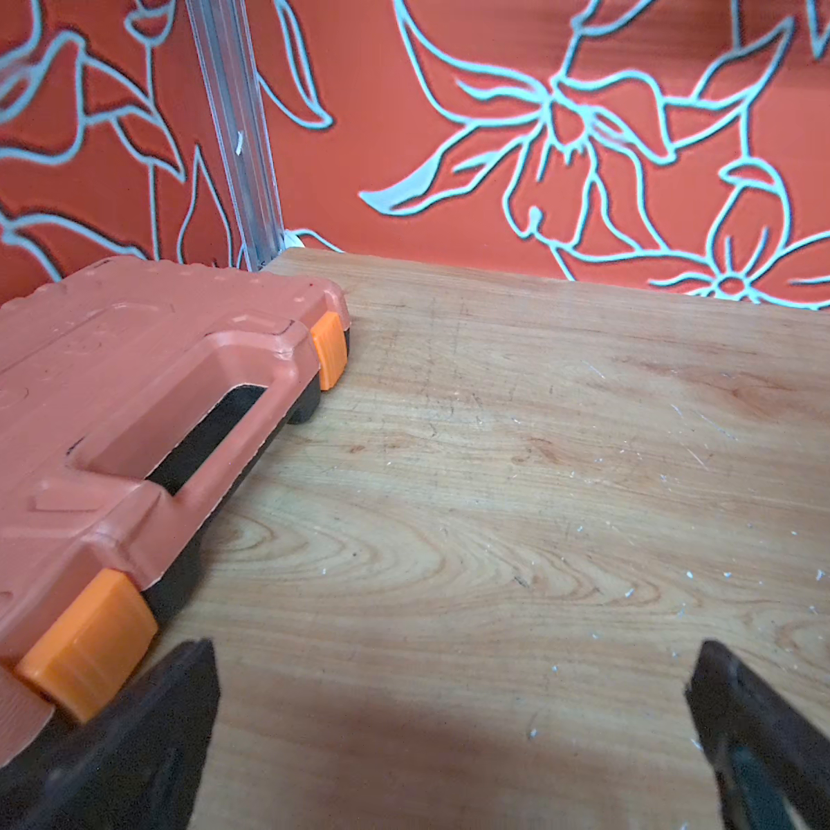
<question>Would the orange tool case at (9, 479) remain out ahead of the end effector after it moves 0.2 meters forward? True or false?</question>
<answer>False</answer>
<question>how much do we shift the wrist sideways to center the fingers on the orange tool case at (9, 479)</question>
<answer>0.174 meters to the left</answer>
